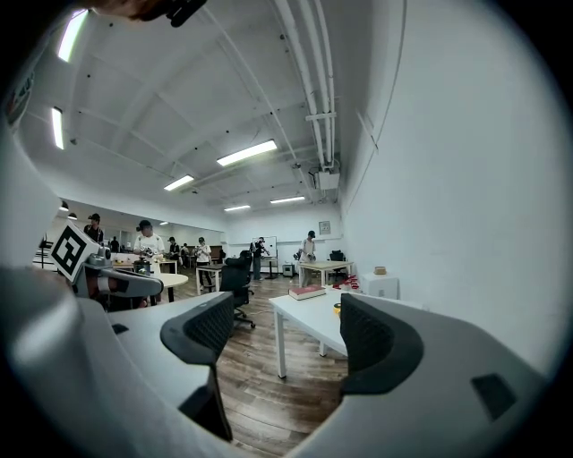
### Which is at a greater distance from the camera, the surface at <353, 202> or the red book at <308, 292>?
Probably the surface at <353, 202>.

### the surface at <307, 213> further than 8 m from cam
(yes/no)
no

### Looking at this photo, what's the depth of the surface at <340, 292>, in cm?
The depth is 105.4 cm.

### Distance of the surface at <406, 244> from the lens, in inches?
About 34.5 in.

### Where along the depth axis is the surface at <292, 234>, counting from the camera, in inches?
Estimated at 231.0 in.

